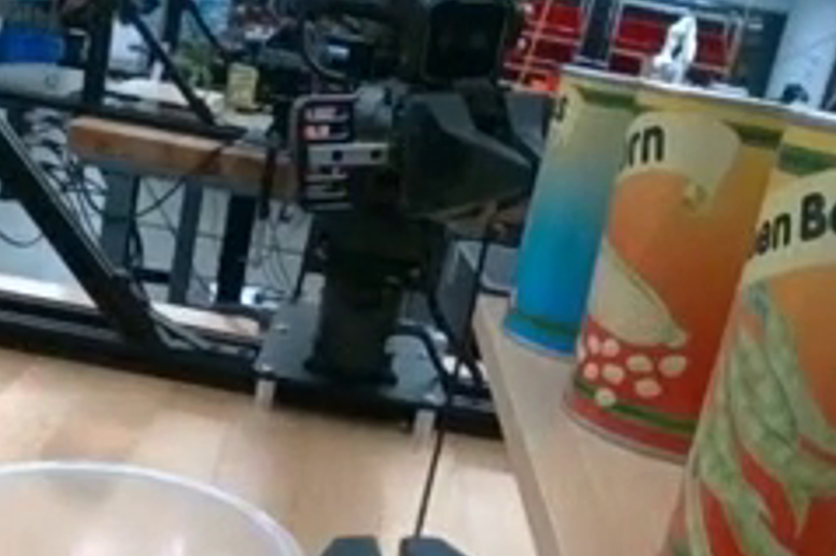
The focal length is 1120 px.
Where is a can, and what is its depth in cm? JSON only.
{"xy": [701, 134], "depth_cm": 29.8}
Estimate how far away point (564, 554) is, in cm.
24.8
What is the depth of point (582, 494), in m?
0.284
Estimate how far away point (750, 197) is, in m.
0.296
